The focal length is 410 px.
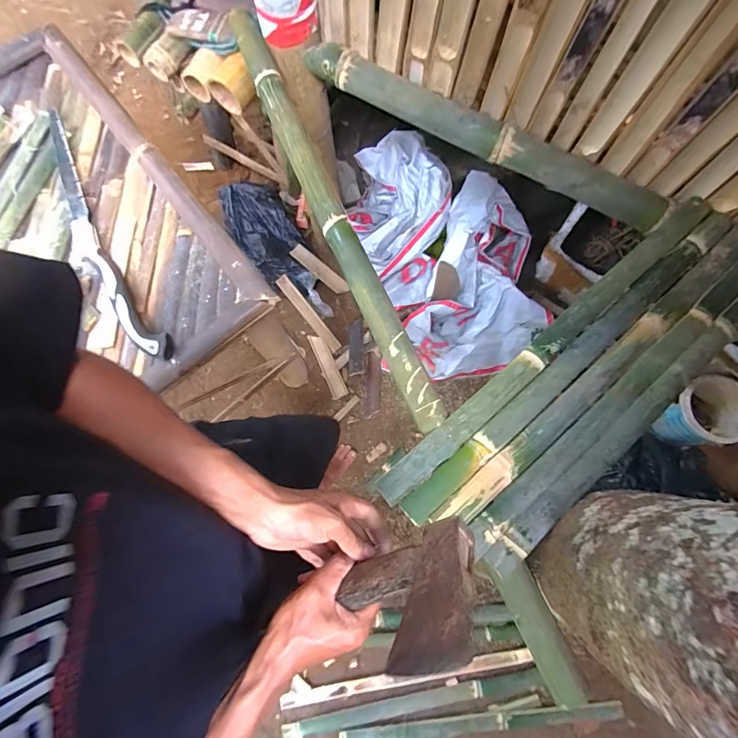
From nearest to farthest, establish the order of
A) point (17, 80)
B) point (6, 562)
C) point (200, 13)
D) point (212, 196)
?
1. point (6, 562)
2. point (17, 80)
3. point (200, 13)
4. point (212, 196)

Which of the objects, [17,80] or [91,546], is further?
[17,80]

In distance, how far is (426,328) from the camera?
1.27 meters

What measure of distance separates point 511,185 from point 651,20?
0.89 metres

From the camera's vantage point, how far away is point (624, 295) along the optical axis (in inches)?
25.66

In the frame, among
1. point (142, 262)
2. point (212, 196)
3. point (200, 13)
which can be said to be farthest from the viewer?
point (212, 196)

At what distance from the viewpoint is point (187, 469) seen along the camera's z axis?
0.36 metres

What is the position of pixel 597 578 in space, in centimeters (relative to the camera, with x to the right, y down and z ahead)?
(23.9, 22.0, 42.7)

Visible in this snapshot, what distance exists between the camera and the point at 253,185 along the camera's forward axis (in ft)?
4.82

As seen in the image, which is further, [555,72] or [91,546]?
[555,72]

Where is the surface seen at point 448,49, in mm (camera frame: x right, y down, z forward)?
(138, -555, 708)

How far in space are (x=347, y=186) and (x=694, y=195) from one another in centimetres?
105.5

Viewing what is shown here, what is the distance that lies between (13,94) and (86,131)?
0.694ft

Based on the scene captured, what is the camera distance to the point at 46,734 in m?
0.21

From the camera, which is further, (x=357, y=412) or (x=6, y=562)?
(x=357, y=412)

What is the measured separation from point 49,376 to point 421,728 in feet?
4.21

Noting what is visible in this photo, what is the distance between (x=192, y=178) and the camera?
1628mm

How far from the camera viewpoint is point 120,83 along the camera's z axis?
6.370 ft

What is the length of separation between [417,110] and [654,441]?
1098 mm

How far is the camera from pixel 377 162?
1.30 meters

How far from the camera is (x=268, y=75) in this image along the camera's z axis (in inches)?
29.82

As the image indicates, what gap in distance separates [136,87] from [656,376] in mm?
2341

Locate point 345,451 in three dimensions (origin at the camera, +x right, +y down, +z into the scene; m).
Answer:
(-0.075, 0.264, 1.308)
